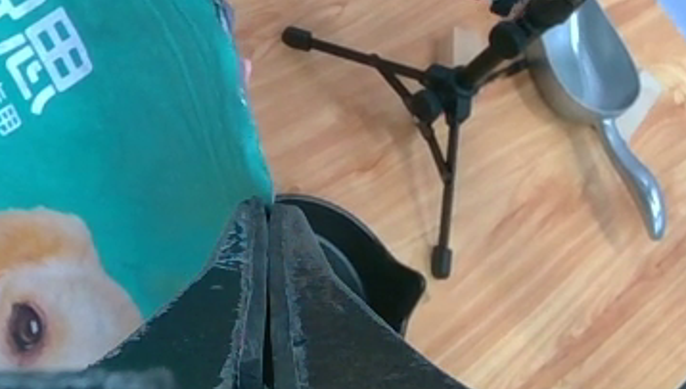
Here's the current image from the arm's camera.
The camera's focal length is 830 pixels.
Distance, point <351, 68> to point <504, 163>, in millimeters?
135 mm.
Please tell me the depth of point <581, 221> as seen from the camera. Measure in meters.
0.637 m.
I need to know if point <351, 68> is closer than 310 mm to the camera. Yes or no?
No.
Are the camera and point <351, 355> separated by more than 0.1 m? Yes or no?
No.
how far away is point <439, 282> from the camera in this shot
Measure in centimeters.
57.1 cm.
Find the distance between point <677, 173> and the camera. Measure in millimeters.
692 mm.
